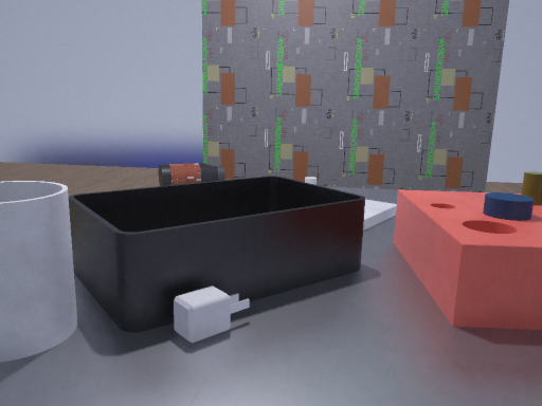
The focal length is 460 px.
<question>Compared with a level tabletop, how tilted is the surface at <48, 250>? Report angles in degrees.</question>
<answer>90</answer>
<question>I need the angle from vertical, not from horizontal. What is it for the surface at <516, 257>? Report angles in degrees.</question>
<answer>0</answer>
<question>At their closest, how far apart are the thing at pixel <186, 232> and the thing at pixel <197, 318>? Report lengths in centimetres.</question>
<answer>0.9</answer>
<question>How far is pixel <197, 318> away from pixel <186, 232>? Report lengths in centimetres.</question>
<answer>6.0</answer>
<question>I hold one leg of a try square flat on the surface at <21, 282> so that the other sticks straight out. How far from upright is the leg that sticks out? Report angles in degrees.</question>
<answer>90</answer>
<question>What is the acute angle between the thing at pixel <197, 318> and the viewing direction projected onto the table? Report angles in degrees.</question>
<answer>49</answer>
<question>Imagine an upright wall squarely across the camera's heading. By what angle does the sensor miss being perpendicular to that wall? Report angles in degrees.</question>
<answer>77</answer>
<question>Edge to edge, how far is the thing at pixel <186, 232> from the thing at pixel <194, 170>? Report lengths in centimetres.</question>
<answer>29.7</answer>
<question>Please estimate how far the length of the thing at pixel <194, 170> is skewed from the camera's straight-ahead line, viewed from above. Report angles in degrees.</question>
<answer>67</answer>
